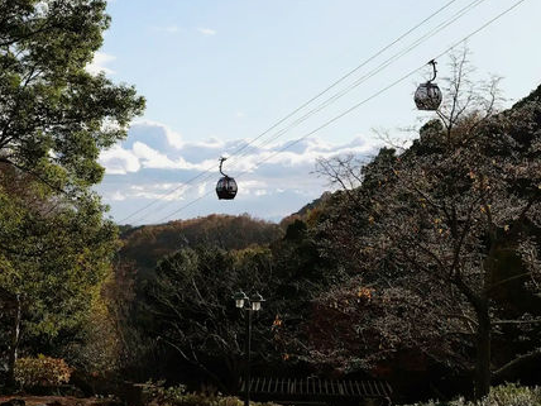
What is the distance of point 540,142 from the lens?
16.1 metres

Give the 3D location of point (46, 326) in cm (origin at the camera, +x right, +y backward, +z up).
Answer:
(-711, -2297, -393)

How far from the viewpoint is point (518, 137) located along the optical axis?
29.8 meters

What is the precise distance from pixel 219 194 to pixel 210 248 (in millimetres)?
17203

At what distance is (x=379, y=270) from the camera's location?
2109 cm

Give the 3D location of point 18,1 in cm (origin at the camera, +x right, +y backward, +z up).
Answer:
(-721, -2051, 575)

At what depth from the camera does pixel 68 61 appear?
2178 cm

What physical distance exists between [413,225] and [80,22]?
38.7ft

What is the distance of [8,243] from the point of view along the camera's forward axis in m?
20.7

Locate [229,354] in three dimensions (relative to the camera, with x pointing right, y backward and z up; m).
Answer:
(-1.88, -33.60, -6.92)

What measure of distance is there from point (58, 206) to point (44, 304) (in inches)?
440

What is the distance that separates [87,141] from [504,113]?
1181 centimetres

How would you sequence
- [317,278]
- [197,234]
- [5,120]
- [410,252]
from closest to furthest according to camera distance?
[410,252] < [5,120] < [317,278] < [197,234]

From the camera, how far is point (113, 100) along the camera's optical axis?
70.9 feet

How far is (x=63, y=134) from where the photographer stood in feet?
70.8

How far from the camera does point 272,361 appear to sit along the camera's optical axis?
105ft

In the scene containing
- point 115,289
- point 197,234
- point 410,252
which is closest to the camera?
point 410,252

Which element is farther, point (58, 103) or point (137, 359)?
point (137, 359)

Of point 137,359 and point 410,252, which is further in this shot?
point 137,359

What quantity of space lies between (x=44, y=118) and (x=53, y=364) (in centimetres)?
969

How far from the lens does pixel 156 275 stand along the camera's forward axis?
3783cm

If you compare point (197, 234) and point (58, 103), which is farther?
point (197, 234)

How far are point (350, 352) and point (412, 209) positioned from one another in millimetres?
8963
